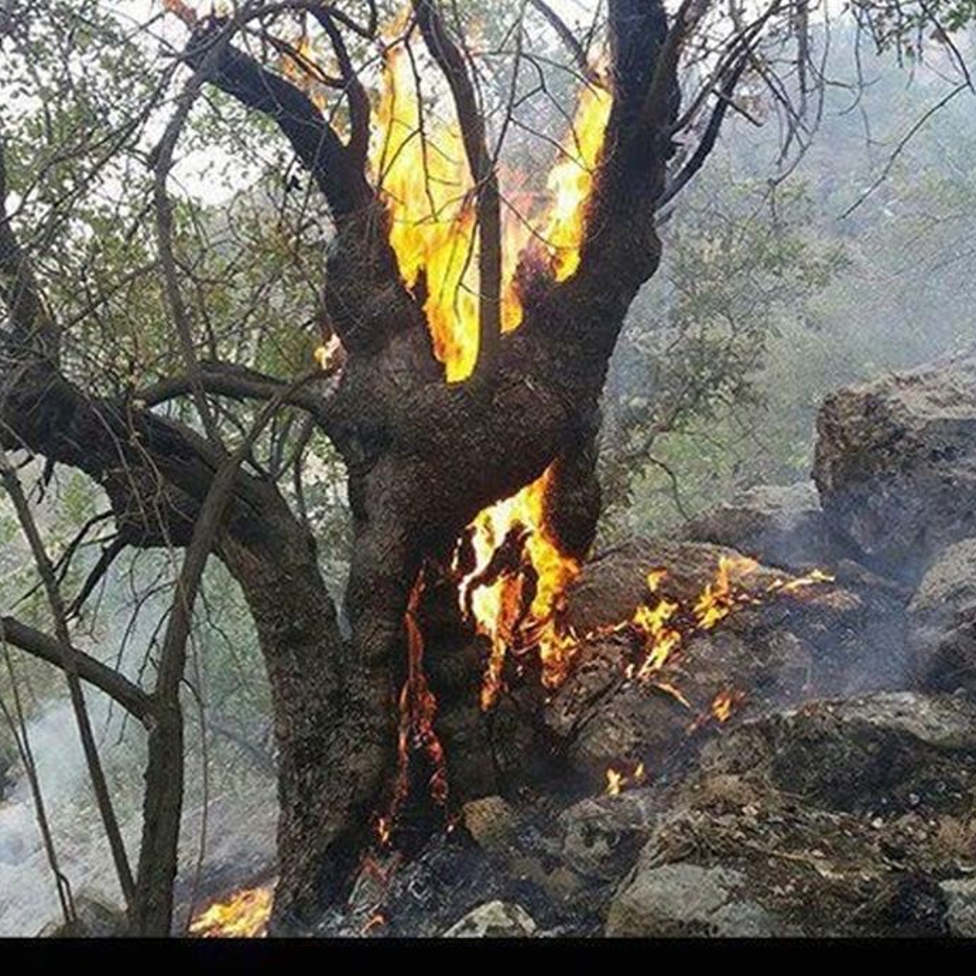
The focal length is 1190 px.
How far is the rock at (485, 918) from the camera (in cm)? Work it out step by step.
Edges: (443, 932), (538, 931)
Real span ≈ 35.9 cm
Span in pixels = sqrt((538 - 443)^2 + (932 - 931)^2) = 95 px
Distance = focal length * real span / span in pixels = 1190 * 35.9 / 95 = 449.7 cm
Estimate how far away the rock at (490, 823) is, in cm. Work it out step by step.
Edges: (462, 821), (518, 821)
Real span ≈ 26.4 cm
Span in pixels = 518 - 462 = 56 px
Distance = focal length * real span / span in pixels = 1190 * 26.4 / 56 = 561.0 cm
